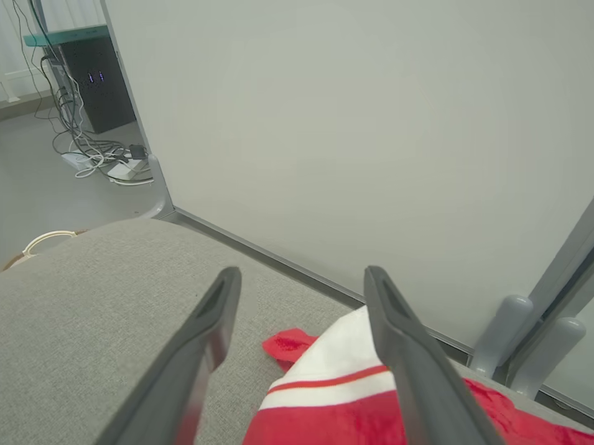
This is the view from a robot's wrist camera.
Q: Are the camera and the pale panel at (365, 123) separated by more than 300 mm?
A: yes
Q: How far is point (150, 214) from me, looking through this camera, in millimeters? Reply in plain English.
A: About 976 mm.
Q: For this image, determine the depth of point (492, 115). Measure in millimeters. Reply in plain English.
A: I'd estimate 376 mm.
Q: Distance of point (272, 411) from camera < 200 mm?
A: yes
Q: How far does the camera sit from point (426, 230), in millimeters? Reply in plain English.
A: Roughly 497 mm.
